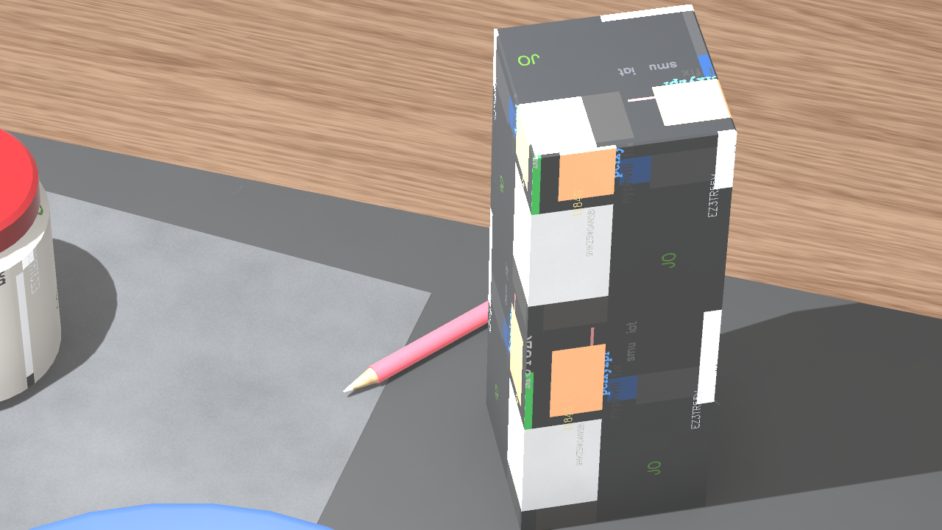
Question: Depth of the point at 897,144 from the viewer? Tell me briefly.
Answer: Around 8.7 feet.

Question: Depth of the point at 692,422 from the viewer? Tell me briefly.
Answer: Around 4.7 feet.

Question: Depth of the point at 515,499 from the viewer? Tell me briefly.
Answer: Around 4.8 feet.

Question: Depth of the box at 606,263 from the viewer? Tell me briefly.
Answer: Around 4.5 feet.

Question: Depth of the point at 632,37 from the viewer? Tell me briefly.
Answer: Around 4.5 feet.

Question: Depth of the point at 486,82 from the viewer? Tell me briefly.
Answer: Around 8.8 feet.

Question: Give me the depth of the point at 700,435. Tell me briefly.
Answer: The camera is 4.8 feet from the point at 700,435.

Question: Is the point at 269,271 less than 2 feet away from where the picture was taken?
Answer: no

